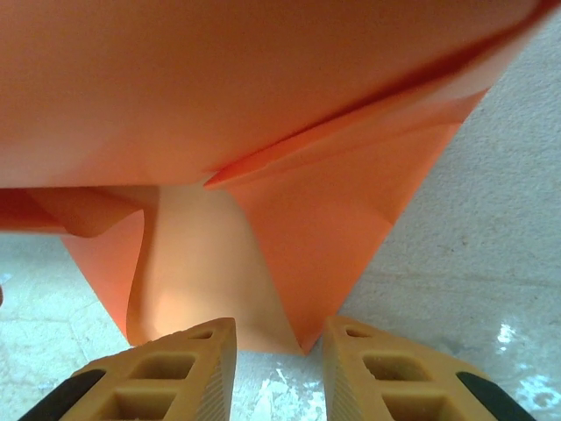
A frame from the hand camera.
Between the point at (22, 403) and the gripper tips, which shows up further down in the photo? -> The point at (22, 403).
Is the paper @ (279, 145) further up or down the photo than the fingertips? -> Up.
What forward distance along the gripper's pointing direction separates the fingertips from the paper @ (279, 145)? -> 0.014 m.
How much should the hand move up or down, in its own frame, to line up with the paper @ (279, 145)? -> Up by 0.048 m.
